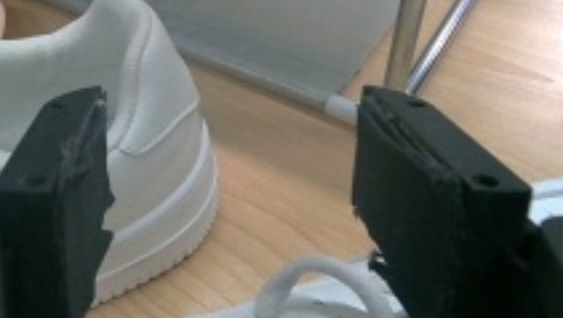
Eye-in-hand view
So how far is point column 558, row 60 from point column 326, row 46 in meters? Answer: 0.120
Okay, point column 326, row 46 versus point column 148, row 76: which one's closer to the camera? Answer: point column 148, row 76
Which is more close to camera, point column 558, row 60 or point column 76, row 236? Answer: point column 76, row 236
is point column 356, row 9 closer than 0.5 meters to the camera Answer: Yep
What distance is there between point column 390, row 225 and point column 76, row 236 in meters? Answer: 0.048
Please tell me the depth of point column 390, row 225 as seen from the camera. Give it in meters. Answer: 0.096
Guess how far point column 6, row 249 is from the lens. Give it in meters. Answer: 0.071
